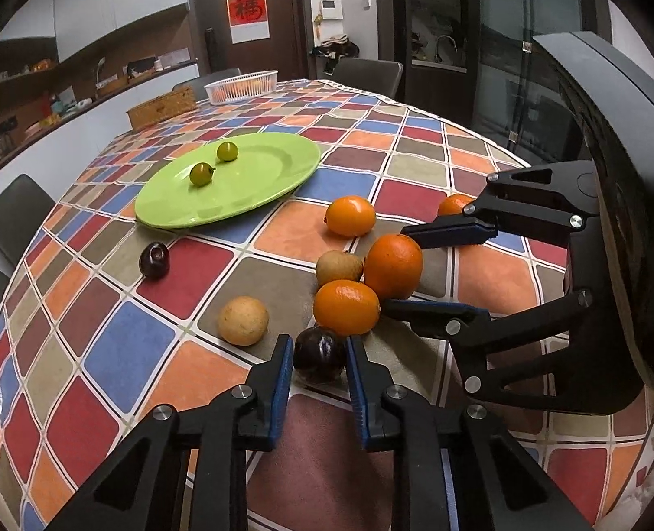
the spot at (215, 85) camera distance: 63.6cm
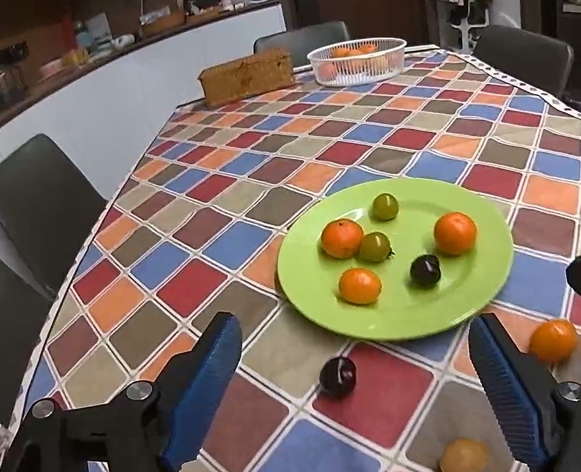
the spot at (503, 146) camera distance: 45.3cm
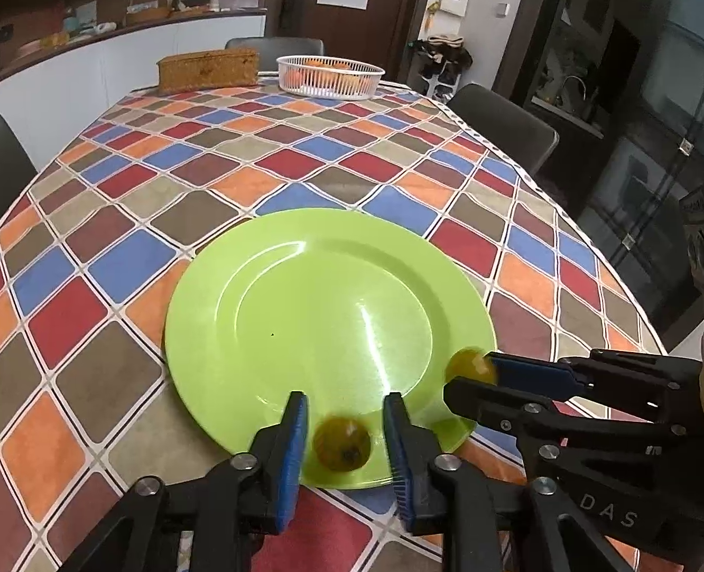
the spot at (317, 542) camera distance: 12.5cm
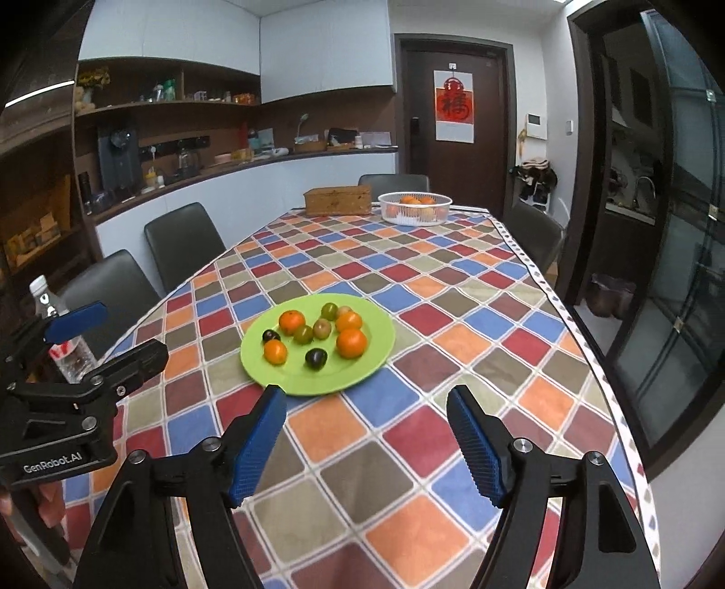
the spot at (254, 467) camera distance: 8.0cm
